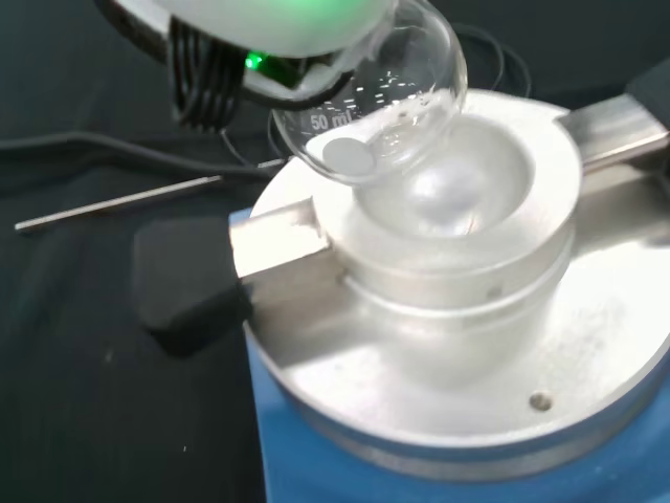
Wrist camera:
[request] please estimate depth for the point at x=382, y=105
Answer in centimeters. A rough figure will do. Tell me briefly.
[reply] The point at x=382, y=105 sits about 15 cm away.
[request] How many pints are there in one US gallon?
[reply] There are eight pints in one US gallon.
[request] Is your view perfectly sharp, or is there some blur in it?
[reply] There is some blur, so the view is a little soft.
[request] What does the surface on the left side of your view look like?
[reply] Plain and black
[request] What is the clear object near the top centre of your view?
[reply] A round glass flask
